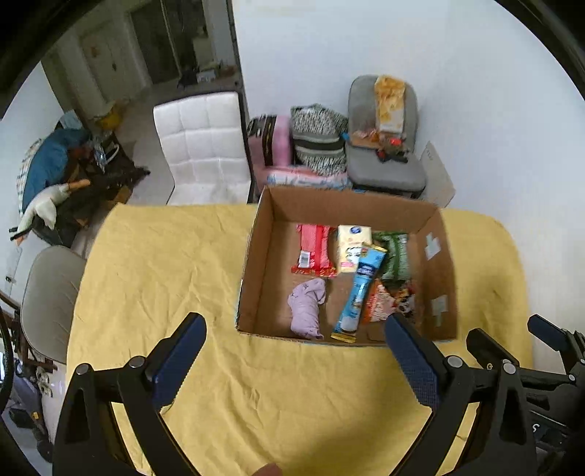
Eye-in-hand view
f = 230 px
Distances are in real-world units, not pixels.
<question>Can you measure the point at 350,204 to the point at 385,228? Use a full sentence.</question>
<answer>The real-world distance between the point at 350,204 and the point at 385,228 is approximately 10.7 cm.</answer>
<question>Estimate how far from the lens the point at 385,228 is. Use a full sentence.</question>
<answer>From the lens, the point at 385,228 is about 44.3 cm away.</answer>
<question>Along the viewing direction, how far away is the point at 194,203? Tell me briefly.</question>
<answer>The point at 194,203 is at a depth of 89.2 cm.</answer>
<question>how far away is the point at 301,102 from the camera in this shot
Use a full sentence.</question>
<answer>Looking through the camera, the point at 301,102 is about 104.1 cm away.</answer>
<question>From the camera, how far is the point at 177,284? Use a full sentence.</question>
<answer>Looking through the camera, the point at 177,284 is about 40.9 cm away.</answer>
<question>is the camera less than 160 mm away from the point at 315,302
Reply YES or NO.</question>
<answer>NO.</answer>
